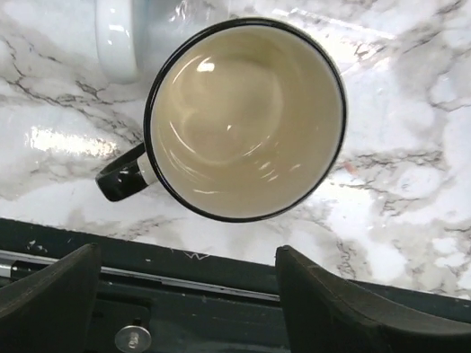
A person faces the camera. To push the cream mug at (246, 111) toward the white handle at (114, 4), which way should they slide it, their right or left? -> right
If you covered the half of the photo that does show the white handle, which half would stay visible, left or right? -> right
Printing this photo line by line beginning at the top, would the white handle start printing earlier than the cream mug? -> yes
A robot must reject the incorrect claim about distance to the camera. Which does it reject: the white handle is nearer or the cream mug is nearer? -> the cream mug is nearer
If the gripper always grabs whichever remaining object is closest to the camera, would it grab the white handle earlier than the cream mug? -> yes
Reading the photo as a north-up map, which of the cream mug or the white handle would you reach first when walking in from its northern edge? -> the white handle
